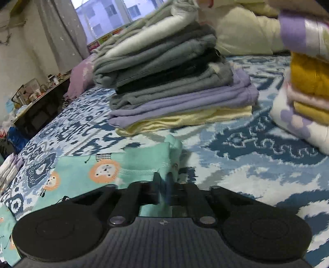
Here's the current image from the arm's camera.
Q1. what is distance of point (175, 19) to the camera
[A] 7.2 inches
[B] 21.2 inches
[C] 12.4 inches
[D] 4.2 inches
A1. A

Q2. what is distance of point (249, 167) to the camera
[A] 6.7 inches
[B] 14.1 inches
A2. A

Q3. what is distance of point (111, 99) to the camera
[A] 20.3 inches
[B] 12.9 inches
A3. B

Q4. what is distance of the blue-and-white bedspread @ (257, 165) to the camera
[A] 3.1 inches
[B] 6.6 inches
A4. B

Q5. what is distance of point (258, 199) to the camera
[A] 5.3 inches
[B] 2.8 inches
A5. A

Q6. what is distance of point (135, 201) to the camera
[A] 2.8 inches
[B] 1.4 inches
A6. A

